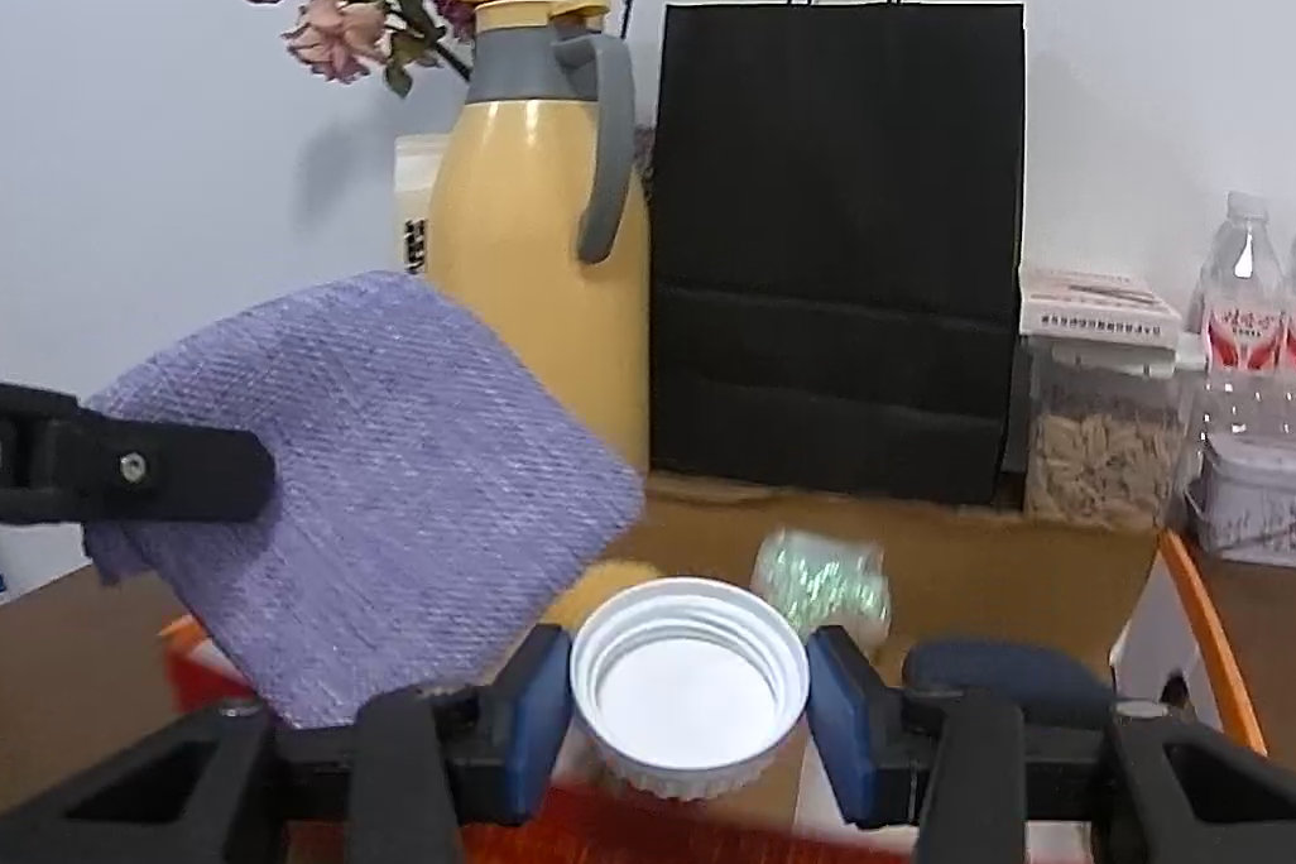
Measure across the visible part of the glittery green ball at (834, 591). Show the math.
Physical size: about 6.0 cm
Endpoints: (751, 578), (892, 601)
Size in the image = sqrt((892 - 751)^2 + (601 - 578)^2) = 143 px
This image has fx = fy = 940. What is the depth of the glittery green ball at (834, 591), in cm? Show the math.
Distance from the camera = focal length * physical size / size in the image = 940 * 6.0 / 143 = 39.4 cm
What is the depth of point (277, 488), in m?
0.18
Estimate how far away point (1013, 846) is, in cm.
6.5
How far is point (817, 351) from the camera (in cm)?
62.0
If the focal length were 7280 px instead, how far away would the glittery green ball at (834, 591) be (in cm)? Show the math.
Distance from the camera = focal length * physical size / size in the image = 7280 * 6.0 / 143 = 305.5 cm
